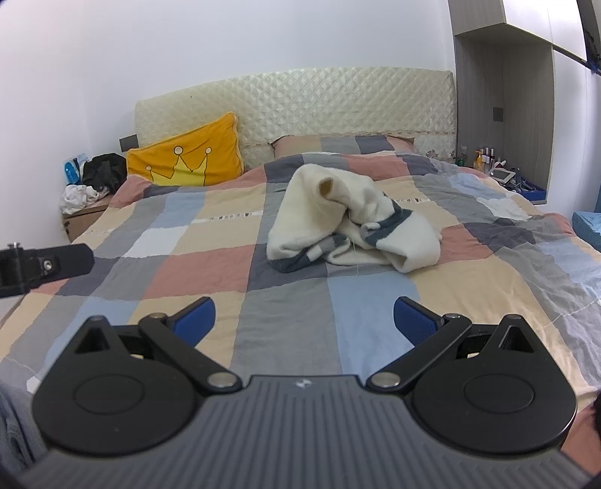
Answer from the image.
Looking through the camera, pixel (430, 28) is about 45.3 inches away.
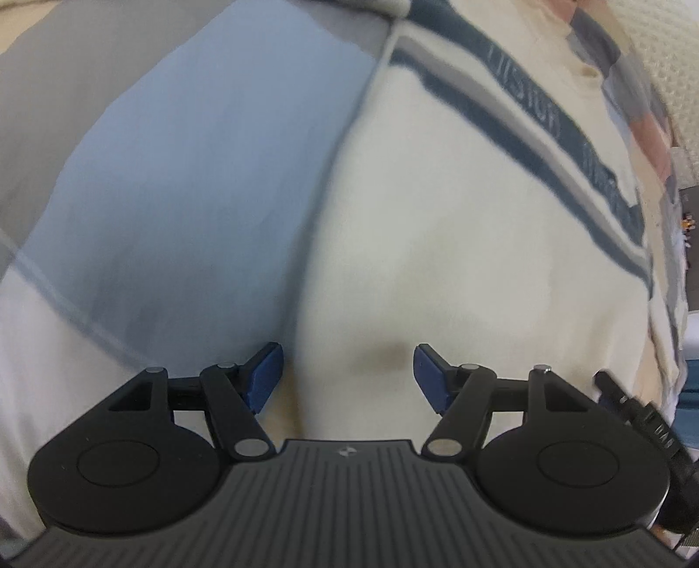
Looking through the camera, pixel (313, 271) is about 6.7 inches away.
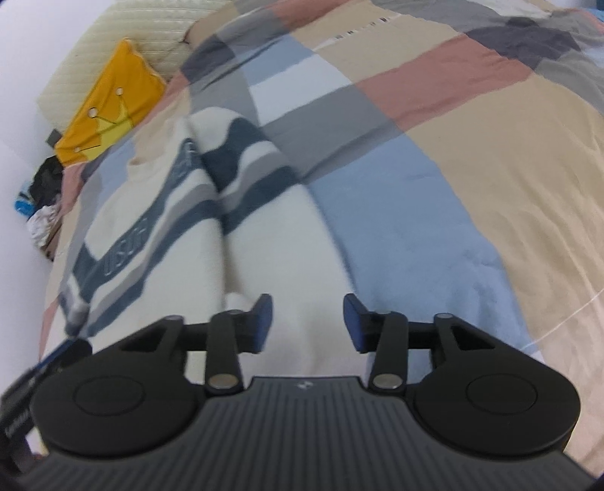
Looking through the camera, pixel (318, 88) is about 16.7 inches away.
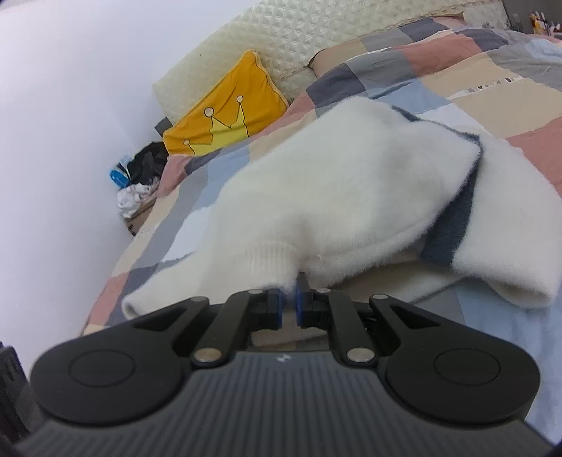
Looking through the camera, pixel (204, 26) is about 38.1 inches away.
